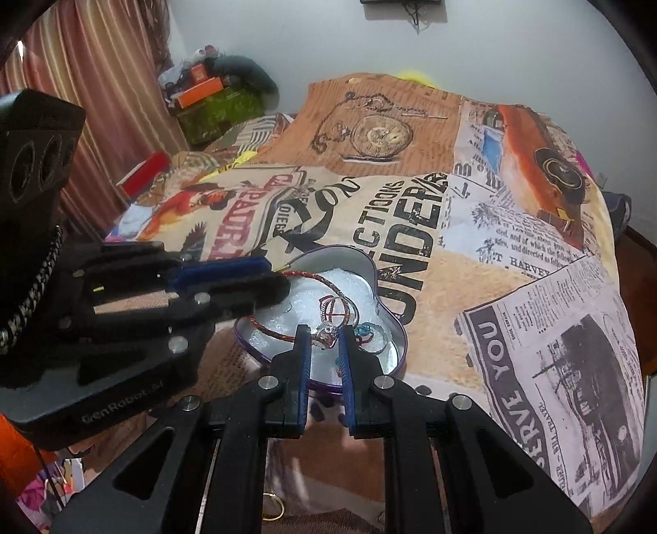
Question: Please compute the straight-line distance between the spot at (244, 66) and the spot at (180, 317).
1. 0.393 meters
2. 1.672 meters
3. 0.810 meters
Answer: 2. 1.672 meters

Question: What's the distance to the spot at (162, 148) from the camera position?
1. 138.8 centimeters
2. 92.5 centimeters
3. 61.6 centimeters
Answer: 1. 138.8 centimeters

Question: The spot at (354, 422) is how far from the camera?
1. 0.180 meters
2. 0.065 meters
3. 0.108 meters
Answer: 2. 0.065 meters

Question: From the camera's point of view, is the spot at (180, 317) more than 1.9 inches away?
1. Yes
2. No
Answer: 1. Yes

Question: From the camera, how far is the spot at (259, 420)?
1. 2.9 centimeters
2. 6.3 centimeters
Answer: 2. 6.3 centimeters

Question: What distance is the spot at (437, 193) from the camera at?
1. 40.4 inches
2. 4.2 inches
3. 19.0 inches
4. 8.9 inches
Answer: 4. 8.9 inches

